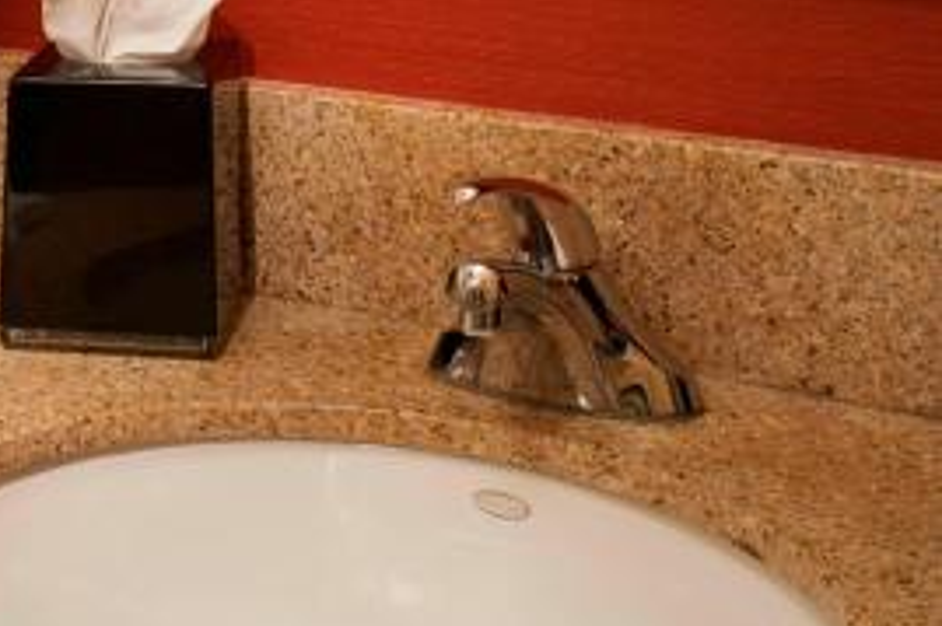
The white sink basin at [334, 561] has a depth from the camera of 5 ft.
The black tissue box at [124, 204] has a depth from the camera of 5 ft.
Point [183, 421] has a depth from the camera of 5 ft.
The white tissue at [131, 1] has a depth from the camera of 5 ft.
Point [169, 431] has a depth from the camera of 5 ft.
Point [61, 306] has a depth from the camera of 5 ft.
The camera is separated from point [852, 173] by 5 ft.
